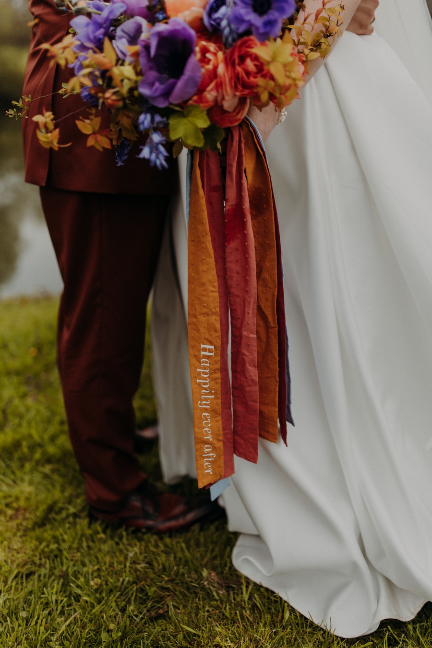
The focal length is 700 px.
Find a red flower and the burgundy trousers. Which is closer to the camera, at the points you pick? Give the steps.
Red flower: pixel (246, 66), depth ≈ 93.0 cm
Burgundy trousers: pixel (102, 327), depth ≈ 140.2 cm
Depths: 93.0 < 140.2
Closer to the camera: red flower
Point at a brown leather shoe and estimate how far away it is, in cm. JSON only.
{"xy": [159, 511], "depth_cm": 155.3}
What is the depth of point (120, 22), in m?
0.967
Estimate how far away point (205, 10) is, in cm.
93.5
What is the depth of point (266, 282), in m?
1.172
